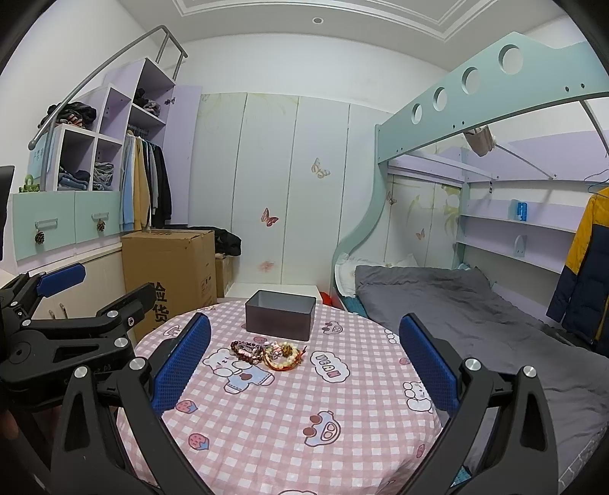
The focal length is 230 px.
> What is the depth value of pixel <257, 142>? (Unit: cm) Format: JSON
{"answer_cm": 157.4}
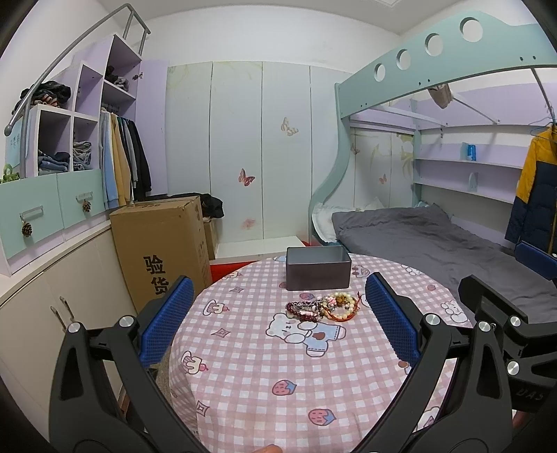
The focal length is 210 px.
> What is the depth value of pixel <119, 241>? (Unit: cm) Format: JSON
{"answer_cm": 83.7}
